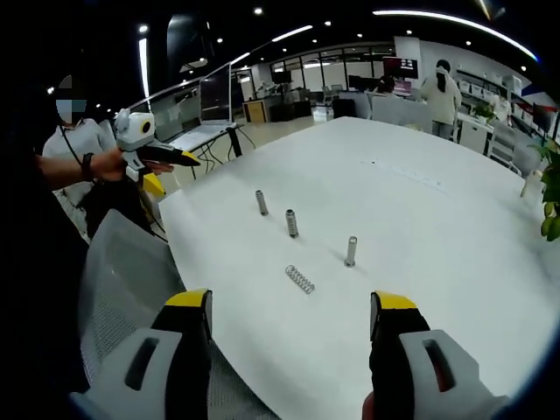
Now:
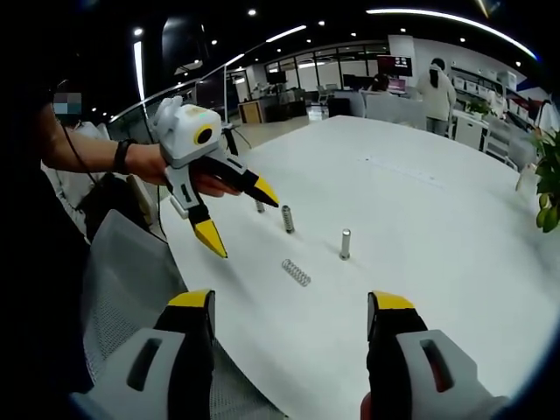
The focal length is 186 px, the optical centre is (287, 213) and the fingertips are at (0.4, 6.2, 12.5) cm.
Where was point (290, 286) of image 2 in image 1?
[294, 293]
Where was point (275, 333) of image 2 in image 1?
[276, 340]
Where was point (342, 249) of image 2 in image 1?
[347, 257]
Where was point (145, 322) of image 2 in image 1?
[143, 322]
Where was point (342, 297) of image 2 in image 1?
[346, 304]
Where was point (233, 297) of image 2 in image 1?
[234, 302]
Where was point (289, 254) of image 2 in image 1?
[292, 260]
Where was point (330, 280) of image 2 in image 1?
[334, 287]
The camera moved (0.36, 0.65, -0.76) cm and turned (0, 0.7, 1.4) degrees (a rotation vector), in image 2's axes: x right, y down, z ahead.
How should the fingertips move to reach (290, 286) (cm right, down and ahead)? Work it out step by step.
In image 1: (294, 293)
Lens distortion: small
With the camera's turn undone = (294, 293) rotated by (0, -0.7, -1.4) degrees = (294, 293)
Parallax in y = 293 − 286 = 7 px, too small to triangulate
Depth by eye ≈ 26.0 cm
Right of the camera ≈ 0.5 cm
Down from the camera ≈ 10.8 cm
Offset = (right, down, depth) − fingertips = (0.5, 10.8, 26.0) − (0.4, 6.2, 12.5) = (0.1, 4.6, 13.5) cm
Is that point where the fingertips would close? no
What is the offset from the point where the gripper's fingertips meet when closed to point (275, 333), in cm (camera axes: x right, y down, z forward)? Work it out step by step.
In image 1: (276, 340)
Lens distortion: too large to triangulate
Depth by eye ≈ 20.6 cm
Right of the camera ≈ -1.6 cm
Down from the camera ≈ 15.7 cm
Offset = (right, down, depth) − fingertips = (-1.6, 15.7, 20.6) − (0.4, 6.2, 12.5) = (-2.0, 9.5, 8.1) cm
Is that point where the fingertips would close? no
